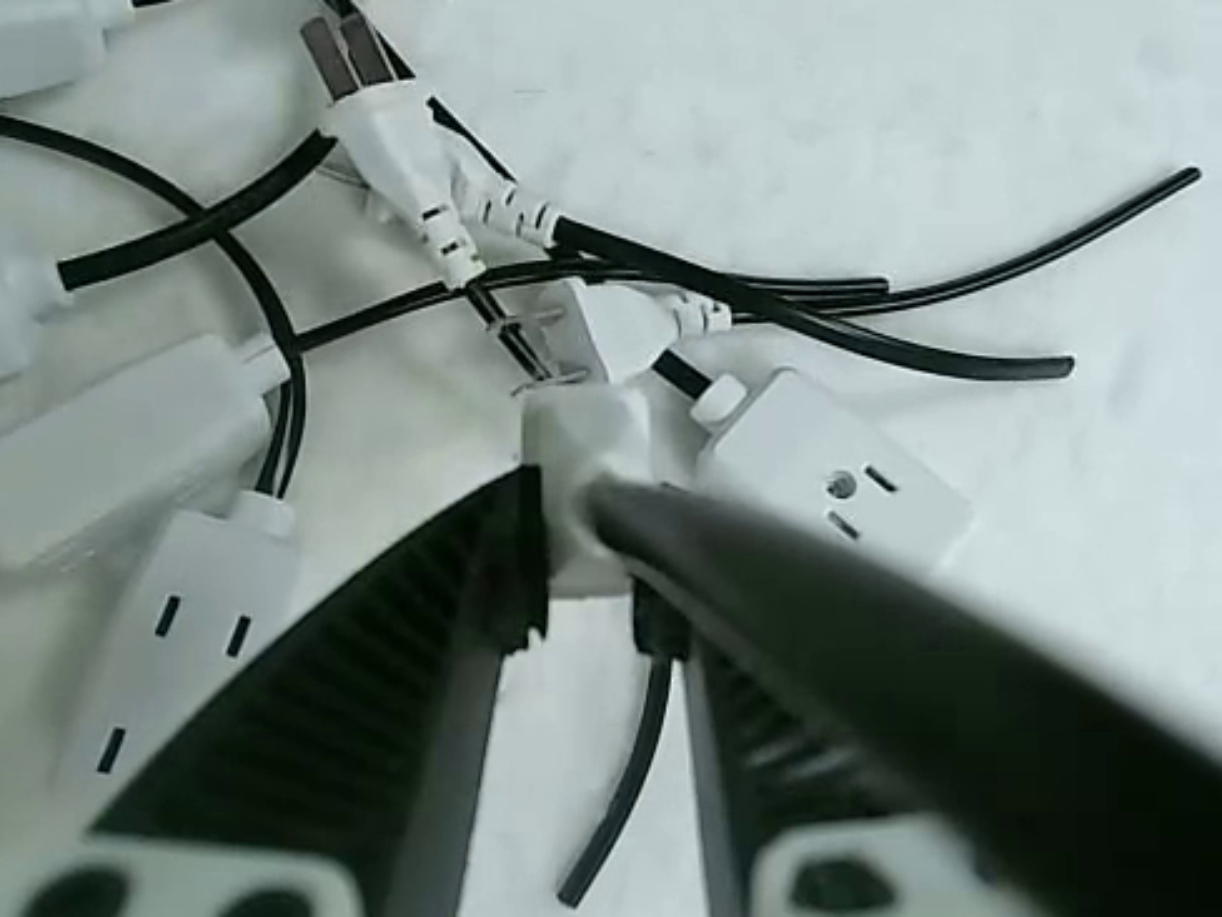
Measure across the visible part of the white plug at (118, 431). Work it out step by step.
Actual size ≈ 2.4 cm
Edges: (94, 387), (161, 510)
Size in pixels = sqrt((161 - 94)^2 + (510 - 387)^2) = 140 px
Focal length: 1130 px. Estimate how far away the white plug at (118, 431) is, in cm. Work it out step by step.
Depth = focal length * actual size / size in pixels = 1130 * 2.4 / 140 = 19.4 cm
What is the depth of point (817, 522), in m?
0.213
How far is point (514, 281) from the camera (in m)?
0.228
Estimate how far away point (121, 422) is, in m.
0.190
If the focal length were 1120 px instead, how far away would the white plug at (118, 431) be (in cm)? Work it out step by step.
Depth = focal length * actual size / size in pixels = 1120 * 2.4 / 140 = 19.2 cm
